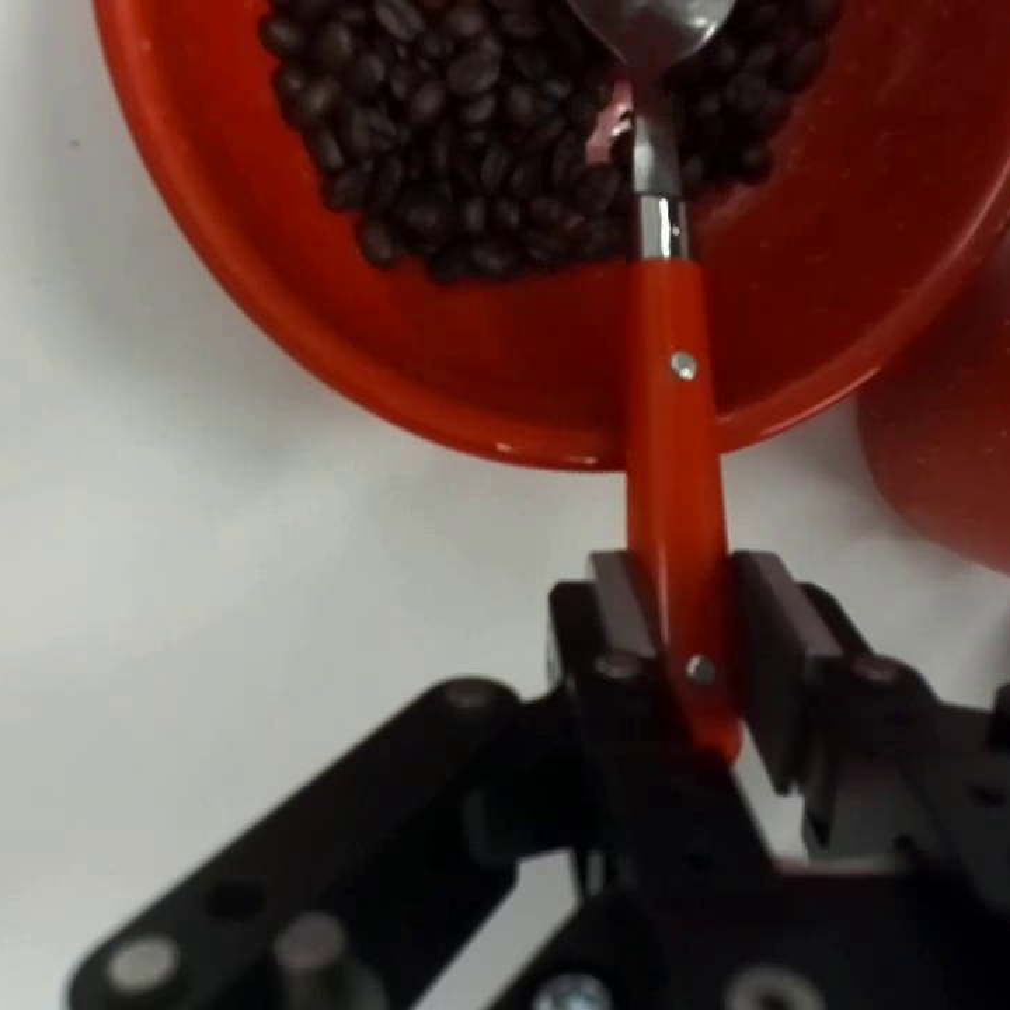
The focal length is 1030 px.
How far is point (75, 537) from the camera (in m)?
0.220
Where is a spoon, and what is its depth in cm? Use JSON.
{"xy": [688, 601], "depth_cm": 16.1}
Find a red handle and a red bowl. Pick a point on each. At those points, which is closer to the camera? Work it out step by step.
Red handle: pixel (675, 514), depth ≈ 16.5 cm
Red bowl: pixel (843, 247), depth ≈ 20.3 cm
Compare the depths: 16.5 < 20.3
Closer: red handle
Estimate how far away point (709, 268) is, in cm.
22.0
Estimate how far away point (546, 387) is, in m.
0.209
